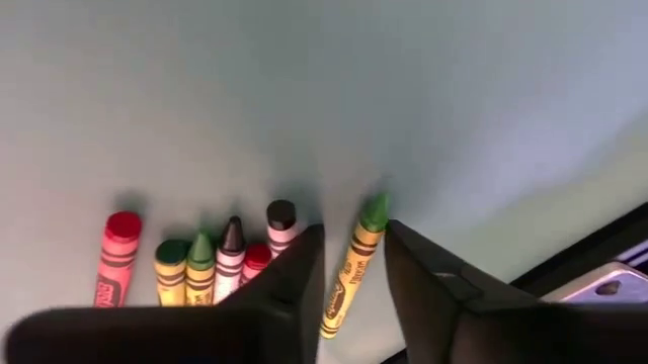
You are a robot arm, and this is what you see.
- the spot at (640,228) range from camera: 12.1 cm
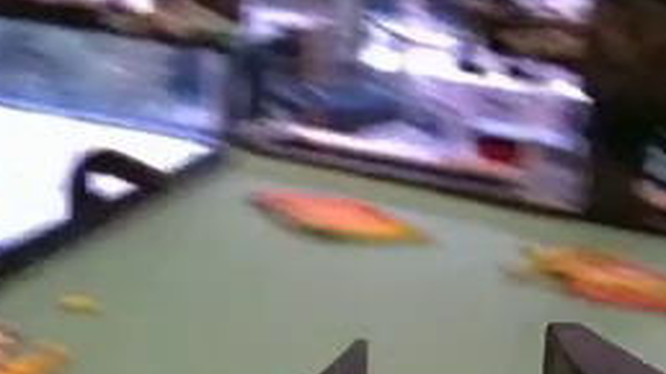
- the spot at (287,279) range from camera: 57.0 cm
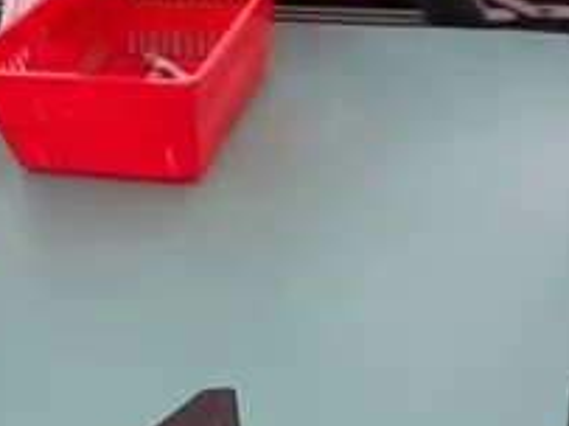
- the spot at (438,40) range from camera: 55.9 cm
